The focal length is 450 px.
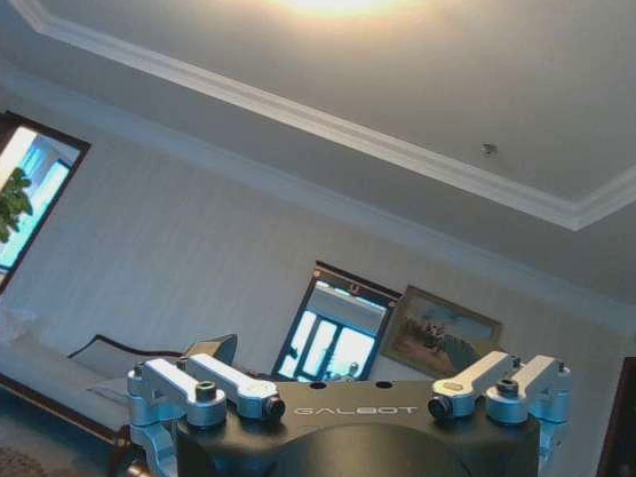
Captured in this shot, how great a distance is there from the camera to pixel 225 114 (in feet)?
11.002

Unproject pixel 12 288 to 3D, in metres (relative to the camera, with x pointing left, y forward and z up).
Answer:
(2.571, 3.753, -0.423)

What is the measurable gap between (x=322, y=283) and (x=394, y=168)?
3.903 ft

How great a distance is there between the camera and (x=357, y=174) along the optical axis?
11.189 feet

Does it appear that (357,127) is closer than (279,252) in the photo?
Yes

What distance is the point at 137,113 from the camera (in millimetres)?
4022

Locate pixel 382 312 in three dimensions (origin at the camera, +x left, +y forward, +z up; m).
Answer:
(-0.532, 3.725, -0.614)

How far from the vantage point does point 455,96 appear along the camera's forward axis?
2370mm

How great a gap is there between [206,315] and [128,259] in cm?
83.7

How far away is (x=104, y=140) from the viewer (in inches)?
161.06

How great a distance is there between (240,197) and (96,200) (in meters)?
1.276

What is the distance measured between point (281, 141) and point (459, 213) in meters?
1.424

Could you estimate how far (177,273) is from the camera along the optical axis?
3775mm

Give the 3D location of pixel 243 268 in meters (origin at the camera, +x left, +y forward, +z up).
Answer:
(0.629, 3.785, -0.250)

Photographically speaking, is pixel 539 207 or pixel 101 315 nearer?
pixel 539 207

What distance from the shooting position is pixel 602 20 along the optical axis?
1.648m

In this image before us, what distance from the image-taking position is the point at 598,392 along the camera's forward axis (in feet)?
11.616

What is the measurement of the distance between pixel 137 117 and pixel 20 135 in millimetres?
1191

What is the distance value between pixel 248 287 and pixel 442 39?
243.3cm

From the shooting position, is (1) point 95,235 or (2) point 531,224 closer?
(2) point 531,224

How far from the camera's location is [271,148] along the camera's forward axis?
3.580 metres
